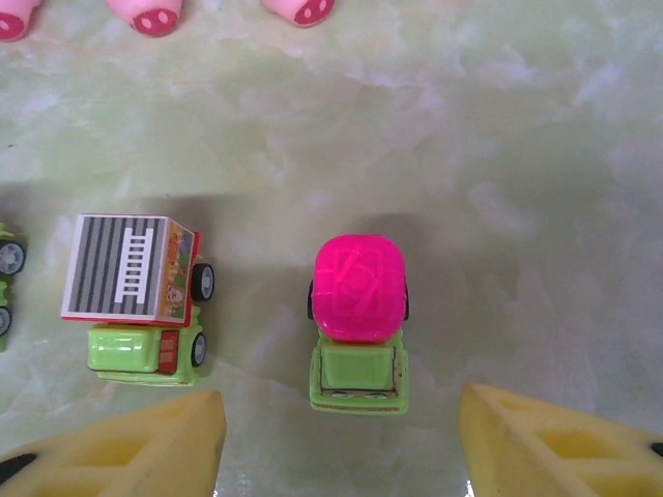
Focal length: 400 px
Is pixel (79, 178) nearer than 3in to the camera or not? Return a boolean.
Answer: False
Depth to pixel (282, 247), please. Give it in inches. Leave out the unit.
Answer: 5.6
Is pixel (85, 390) nearer the camera than pixel (142, 299) is? Return a boolean.
Answer: False
I'd like the distance from the camera to pixel (453, 268). Give it in inches. Leave out the unit.
Answer: 5.5
Let me check the distance from pixel (453, 268) to pixel (79, 178). Give it in inches. Leave out the unit.
Answer: 5.6
What depth does the camera see pixel (26, 407) at? Give it in inches. Leave out the unit.
Answer: 5.3
Report the point-to-point distance between pixel (142, 299) and pixel (85, 390). Give it in inches. Leave out the unit.
Answer: 2.3
